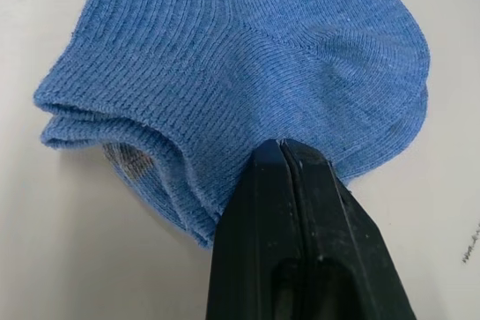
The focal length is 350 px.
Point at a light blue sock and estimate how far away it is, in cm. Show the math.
Location: (237, 28)
Edges: (84, 10), (415, 135)
Span in the image = √((415 - 84)² + (135 - 10)²) = 354 px
Actual span ≈ 9.8 cm
Distance from the camera = focal length × actual span / span in the image = 350 × 9.8 / 354 = 9.7 cm
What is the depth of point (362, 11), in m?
0.118
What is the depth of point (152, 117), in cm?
7.5
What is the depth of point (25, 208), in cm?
9.4
